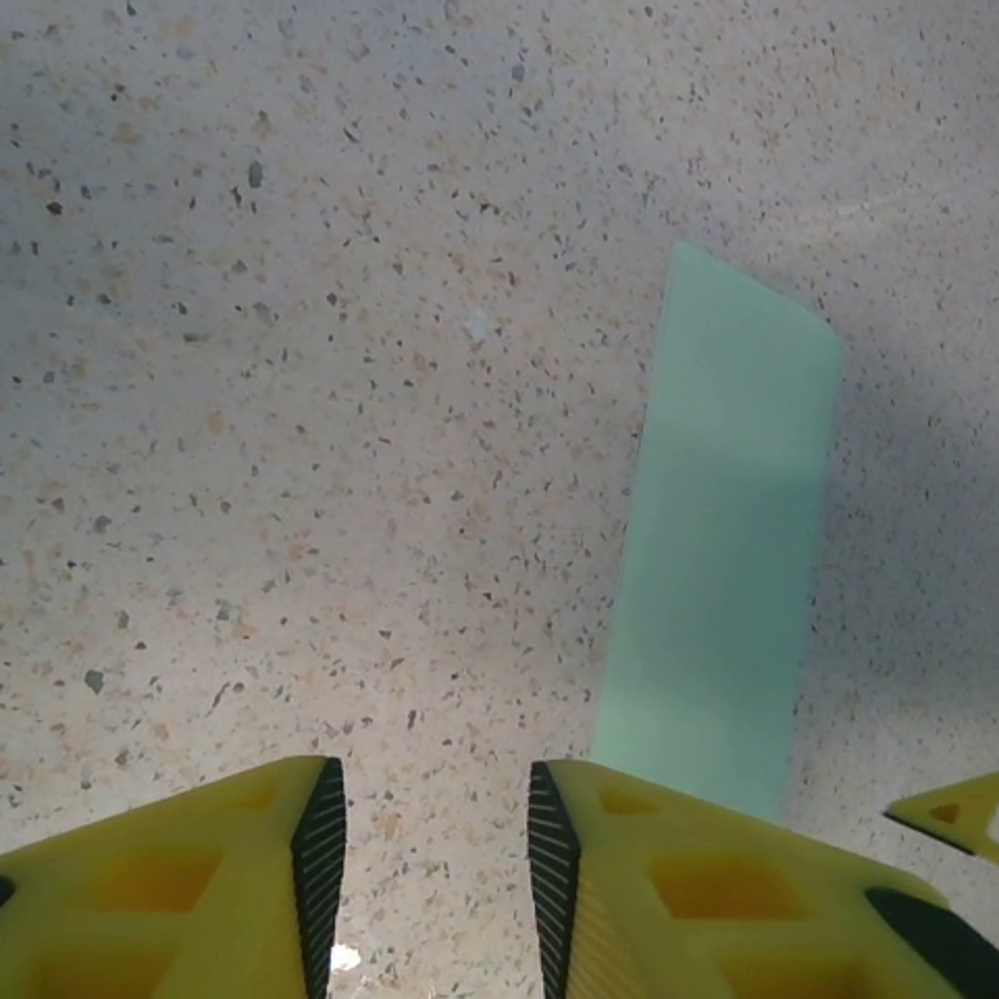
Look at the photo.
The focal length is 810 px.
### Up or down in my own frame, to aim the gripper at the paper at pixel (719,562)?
Down.

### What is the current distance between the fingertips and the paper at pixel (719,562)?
0.191 meters.

